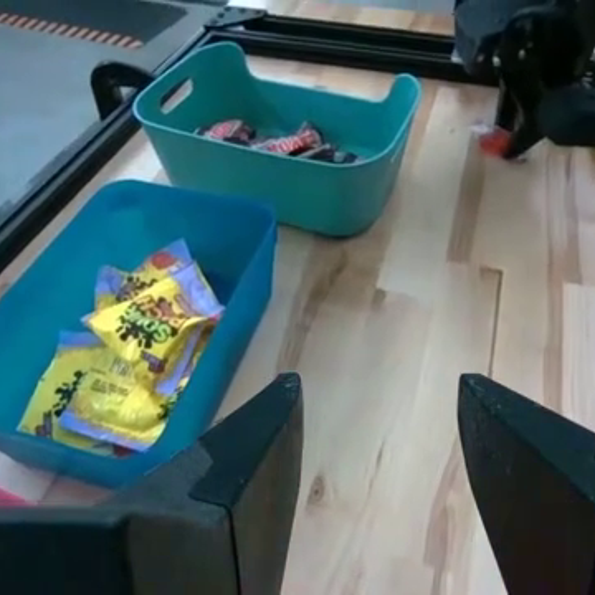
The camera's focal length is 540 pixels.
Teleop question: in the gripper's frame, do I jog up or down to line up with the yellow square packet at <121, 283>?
down
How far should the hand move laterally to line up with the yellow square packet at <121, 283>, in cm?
15.2 centimeters to the left
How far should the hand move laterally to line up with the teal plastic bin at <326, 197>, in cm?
1.6 centimeters to the left
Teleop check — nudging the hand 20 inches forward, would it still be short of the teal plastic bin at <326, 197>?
no
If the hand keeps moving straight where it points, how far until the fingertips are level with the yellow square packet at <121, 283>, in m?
0.240 meters
